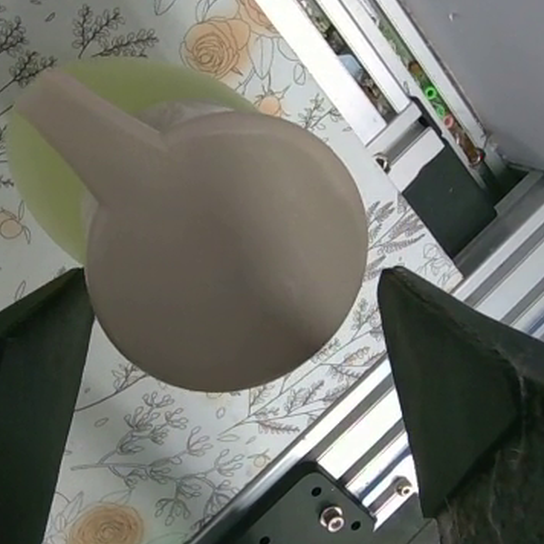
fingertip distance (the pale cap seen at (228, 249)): 0.039 m
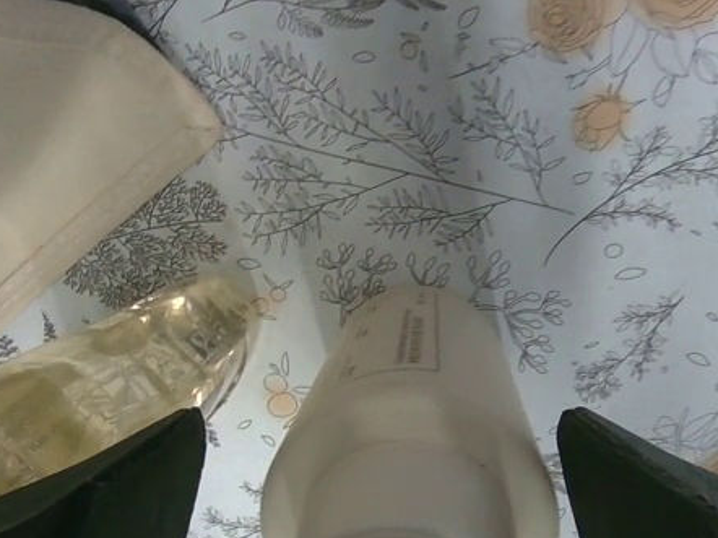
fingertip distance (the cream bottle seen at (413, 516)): 0.044 m
